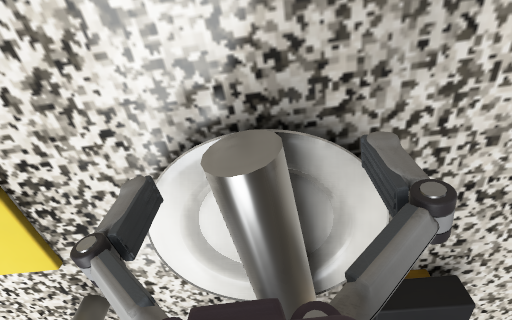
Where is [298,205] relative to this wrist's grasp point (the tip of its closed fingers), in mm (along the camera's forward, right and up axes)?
(53, 27, -25)

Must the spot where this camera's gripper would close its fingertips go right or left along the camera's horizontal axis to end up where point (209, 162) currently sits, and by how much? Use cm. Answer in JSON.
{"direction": "left", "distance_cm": 1.9}

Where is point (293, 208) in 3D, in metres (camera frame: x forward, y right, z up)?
(0.133, 0.017, -0.022)

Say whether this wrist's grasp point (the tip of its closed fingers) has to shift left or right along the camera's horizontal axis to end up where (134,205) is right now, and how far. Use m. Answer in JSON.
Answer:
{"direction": "left", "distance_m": 0.048}

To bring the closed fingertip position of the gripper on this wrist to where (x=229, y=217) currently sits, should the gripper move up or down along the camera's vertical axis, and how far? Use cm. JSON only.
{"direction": "down", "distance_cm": 2.1}

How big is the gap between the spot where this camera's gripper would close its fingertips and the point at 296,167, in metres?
0.035

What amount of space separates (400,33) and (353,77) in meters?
0.027

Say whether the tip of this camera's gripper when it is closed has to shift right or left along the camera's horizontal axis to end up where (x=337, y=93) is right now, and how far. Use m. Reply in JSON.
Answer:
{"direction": "right", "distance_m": 0.042}

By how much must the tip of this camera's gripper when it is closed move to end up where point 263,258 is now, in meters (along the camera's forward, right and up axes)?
(0.005, 0.004, -0.042)

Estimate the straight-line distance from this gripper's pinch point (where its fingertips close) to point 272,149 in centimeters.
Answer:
1.6

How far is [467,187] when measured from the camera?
0.589 ft

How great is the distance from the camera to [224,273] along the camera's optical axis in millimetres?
210

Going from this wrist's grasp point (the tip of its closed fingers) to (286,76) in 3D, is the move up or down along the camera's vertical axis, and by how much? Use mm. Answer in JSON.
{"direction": "up", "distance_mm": 45}

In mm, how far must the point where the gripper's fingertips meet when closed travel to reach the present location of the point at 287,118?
40

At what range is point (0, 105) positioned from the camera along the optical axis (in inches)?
5.99

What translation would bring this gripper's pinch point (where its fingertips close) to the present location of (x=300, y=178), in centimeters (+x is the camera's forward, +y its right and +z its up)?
(4.1, 2.7, -0.7)

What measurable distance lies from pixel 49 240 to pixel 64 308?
93mm

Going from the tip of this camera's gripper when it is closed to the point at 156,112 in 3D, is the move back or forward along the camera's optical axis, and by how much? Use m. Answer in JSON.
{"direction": "forward", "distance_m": 0.024}

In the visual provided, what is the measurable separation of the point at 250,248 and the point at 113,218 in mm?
59

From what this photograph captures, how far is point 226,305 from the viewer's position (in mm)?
63
